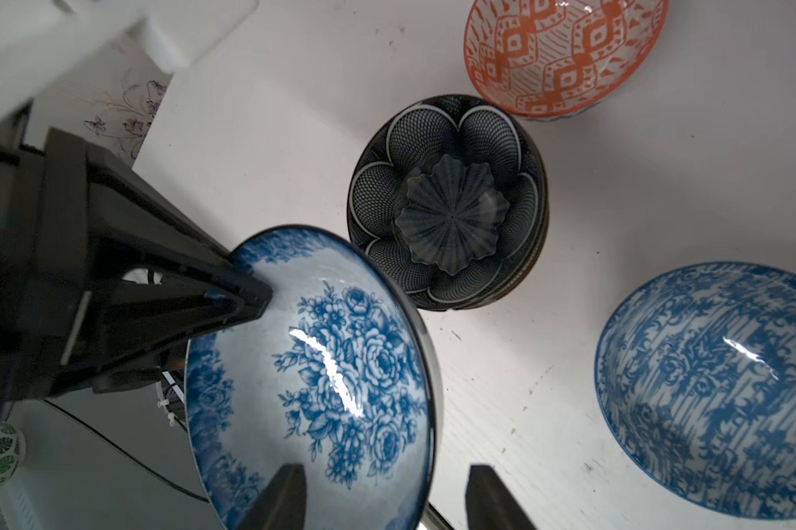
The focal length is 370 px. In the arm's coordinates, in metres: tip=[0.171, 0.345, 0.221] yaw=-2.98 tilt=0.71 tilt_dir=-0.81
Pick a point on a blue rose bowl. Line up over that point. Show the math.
Blue rose bowl: at (332, 381)
Going straight down, the gripper lands at: (427, 440)
Gap right in the image: about -0.056 m
Gap up in the image: about 0.011 m
Image right, in the arm's axes = (cos(yaw), sin(yaw)) = (cos(-2.98), sin(-2.98)) = (-0.987, -0.161)
Image up, in the arm's axes = (-sin(yaw), cos(yaw)) = (0.161, -0.987)
Move = gap right * image right + gap up * image up = -0.056 * (-0.987, -0.161) + 0.011 * (0.161, -0.987) = (0.057, -0.002) m
Target = tip + move = (0.171, 0.345) + (0.057, -0.002) = (0.228, 0.343) m
Distance to move = sqrt(0.057^2 + (-0.002)^2) = 0.057 m
Already lined up (within 0.02 m)? 0.057 >= 0.02, so no
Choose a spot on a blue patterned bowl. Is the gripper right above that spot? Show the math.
Blue patterned bowl: at (747, 392)
Going straight down, the gripper lands at: (427, 440)
Gap right in the image: about 0.140 m
Gap up in the image: about 0.000 m
Image right, in the arm's axes = (cos(yaw), sin(yaw)) = (cos(-2.98), sin(-2.98)) = (-0.987, -0.161)
Image up, in the arm's axes = (-sin(yaw), cos(yaw)) = (0.161, -0.987)
Move = gap right * image right + gap up * image up = 0.140 * (-0.987, -0.161) + 0.000 * (0.161, -0.987) = (-0.138, -0.023) m
Target = tip + move = (0.171, 0.345) + (-0.138, -0.023) = (0.033, 0.322) m
Distance to move = sqrt((-0.138)^2 + (-0.023)^2) = 0.140 m
Lined up (within 0.02 m)? 0.140 >= 0.02, so no
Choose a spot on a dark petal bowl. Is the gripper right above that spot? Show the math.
Dark petal bowl: at (448, 201)
Going straight down, the gripper lands at: (427, 440)
Gap right in the image: about -0.021 m (measured parallel to the ground, though from here the point appears right of the landing spot)
Gap up in the image: about 0.112 m
Image right, in the arm's axes = (cos(yaw), sin(yaw)) = (cos(-2.98), sin(-2.98)) = (-0.987, -0.161)
Image up, in the arm's axes = (-sin(yaw), cos(yaw)) = (0.161, -0.987)
Move = gap right * image right + gap up * image up = -0.021 * (-0.987, -0.161) + 0.112 * (0.161, -0.987) = (0.039, -0.107) m
Target = tip + move = (0.171, 0.345) + (0.039, -0.107) = (0.210, 0.238) m
Distance to move = sqrt(0.039^2 + (-0.107)^2) = 0.114 m
Lined up (within 0.02 m)? 0.114 >= 0.02, so no
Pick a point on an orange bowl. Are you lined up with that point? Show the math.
Orange bowl: at (564, 30)
Going straight down, the gripper lands at: (427, 440)
Gap right in the image: about 0.055 m
Gap up in the image: about 0.236 m
Image right, in the arm's axes = (cos(yaw), sin(yaw)) = (cos(-2.98), sin(-2.98)) = (-0.987, -0.161)
Image up, in the arm's axes = (-sin(yaw), cos(yaw)) = (0.161, -0.987)
Move = gap right * image right + gap up * image up = 0.055 * (-0.987, -0.161) + 0.236 * (0.161, -0.987) = (-0.016, -0.242) m
Target = tip + move = (0.171, 0.345) + (-0.016, -0.242) = (0.155, 0.103) m
Distance to move = sqrt((-0.016)^2 + (-0.242)^2) = 0.243 m
Lined up (within 0.02 m)? 0.243 >= 0.02, so no
